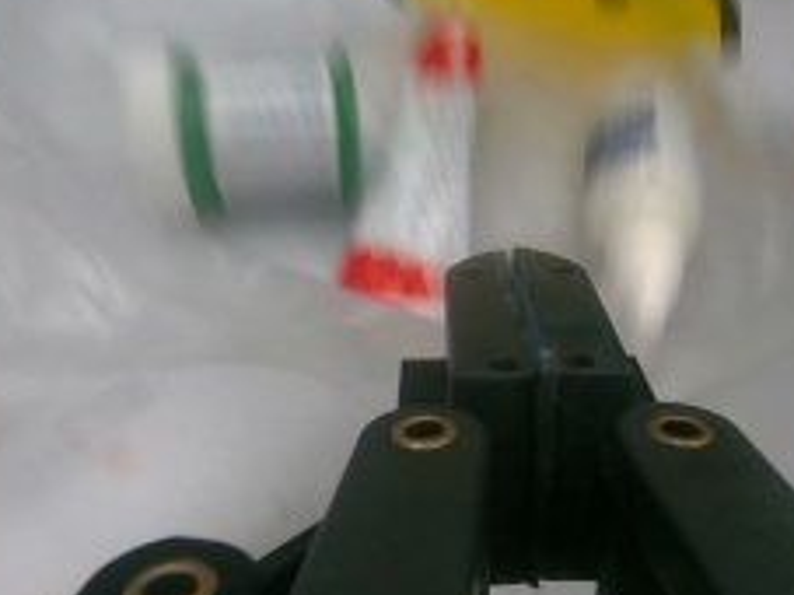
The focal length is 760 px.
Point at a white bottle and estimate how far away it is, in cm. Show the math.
Position in the image: (641, 201)
Opposite edges: (585, 215), (697, 215)
Apparent size = 697 - 585 = 112 px
Actual size: about 3.4 cm
Depth = focal length * actual size / apparent size = 760 * 3.4 / 112 = 23.1 cm
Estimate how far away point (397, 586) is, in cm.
5.7
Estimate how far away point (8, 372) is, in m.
0.169
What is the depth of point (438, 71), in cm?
23.5
